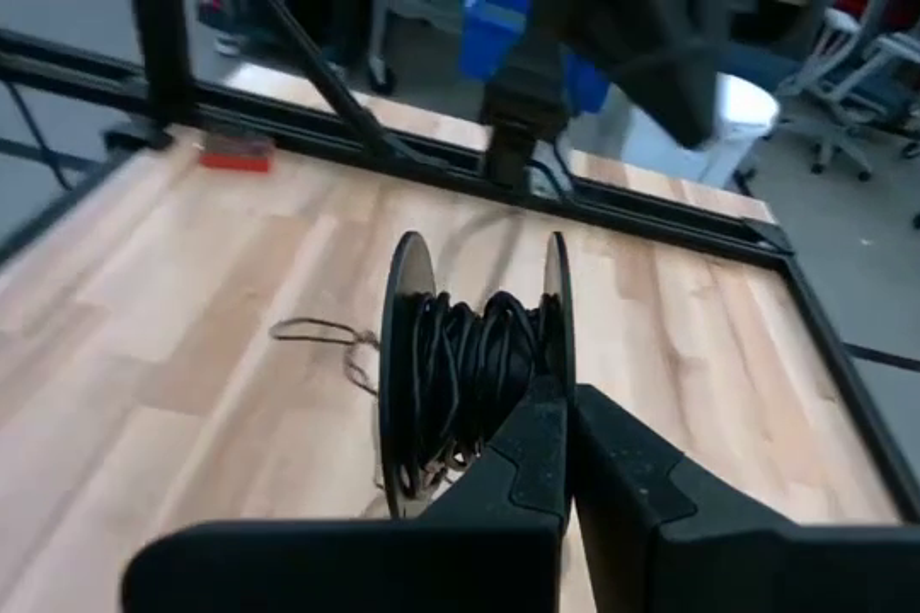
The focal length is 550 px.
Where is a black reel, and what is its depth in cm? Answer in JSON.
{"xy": [465, 358], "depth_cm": 12.2}
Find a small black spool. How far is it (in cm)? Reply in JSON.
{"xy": [413, 286], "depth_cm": 12.3}
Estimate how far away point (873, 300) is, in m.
2.23
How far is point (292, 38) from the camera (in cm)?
52.4
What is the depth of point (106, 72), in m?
0.59
